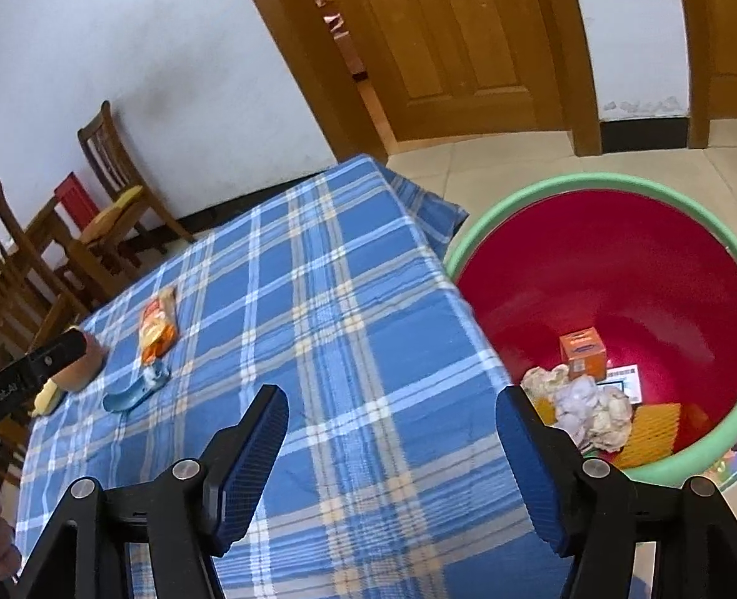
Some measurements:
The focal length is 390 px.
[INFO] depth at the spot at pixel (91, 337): 36 centimetres.
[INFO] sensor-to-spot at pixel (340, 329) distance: 25 centimetres.
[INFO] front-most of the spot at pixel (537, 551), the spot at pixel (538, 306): The spot at pixel (537, 551).
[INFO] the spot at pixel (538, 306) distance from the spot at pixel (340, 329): 22 centimetres.
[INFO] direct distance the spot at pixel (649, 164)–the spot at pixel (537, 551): 133 centimetres.
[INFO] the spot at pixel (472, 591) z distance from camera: 12 centimetres.
